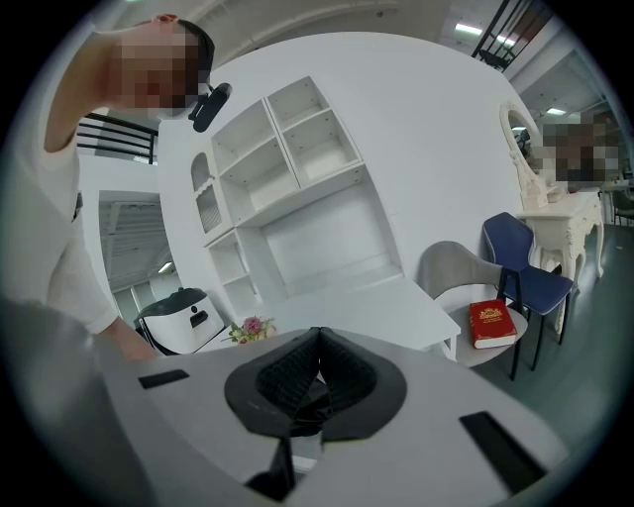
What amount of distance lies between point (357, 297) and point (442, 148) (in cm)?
99.2

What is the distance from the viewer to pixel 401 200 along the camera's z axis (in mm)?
740

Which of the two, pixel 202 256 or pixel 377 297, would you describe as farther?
pixel 202 256

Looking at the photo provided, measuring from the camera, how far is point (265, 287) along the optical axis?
31.85 inches

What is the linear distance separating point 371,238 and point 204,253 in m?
1.34

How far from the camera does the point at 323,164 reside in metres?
0.80

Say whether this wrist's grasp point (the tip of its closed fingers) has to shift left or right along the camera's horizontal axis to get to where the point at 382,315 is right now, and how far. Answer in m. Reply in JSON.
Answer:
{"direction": "right", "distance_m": 0.200}

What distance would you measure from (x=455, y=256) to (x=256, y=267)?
3.670ft

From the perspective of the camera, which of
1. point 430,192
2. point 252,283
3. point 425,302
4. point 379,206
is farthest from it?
point 252,283

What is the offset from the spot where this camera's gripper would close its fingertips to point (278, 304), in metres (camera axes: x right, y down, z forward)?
(-0.238, 0.253, 0.754)

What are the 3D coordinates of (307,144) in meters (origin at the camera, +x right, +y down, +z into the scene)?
(-0.067, -0.626, 0.737)

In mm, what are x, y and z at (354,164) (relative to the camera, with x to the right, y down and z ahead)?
(142, -365, 551)

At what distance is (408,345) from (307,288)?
720 mm

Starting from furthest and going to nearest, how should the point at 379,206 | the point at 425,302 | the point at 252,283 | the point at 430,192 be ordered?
1. the point at 252,283
2. the point at 430,192
3. the point at 379,206
4. the point at 425,302

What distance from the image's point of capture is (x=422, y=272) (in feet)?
2.42

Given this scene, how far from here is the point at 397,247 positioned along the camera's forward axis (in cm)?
56.7

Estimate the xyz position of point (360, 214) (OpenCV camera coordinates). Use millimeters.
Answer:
(228, -222, 808)

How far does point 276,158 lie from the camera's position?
0.78m

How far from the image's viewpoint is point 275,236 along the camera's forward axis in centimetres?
94.6

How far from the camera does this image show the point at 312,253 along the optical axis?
35.69 inches

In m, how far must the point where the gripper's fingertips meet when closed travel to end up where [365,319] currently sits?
0.39

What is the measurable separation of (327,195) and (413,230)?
52.8 cm

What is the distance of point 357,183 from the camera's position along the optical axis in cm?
78.1

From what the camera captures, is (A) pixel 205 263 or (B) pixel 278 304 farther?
(A) pixel 205 263

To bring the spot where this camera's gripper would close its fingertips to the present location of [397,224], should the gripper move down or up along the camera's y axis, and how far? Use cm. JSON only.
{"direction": "up", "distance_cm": 21.8}

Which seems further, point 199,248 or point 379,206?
point 199,248

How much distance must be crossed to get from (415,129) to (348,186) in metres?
0.57
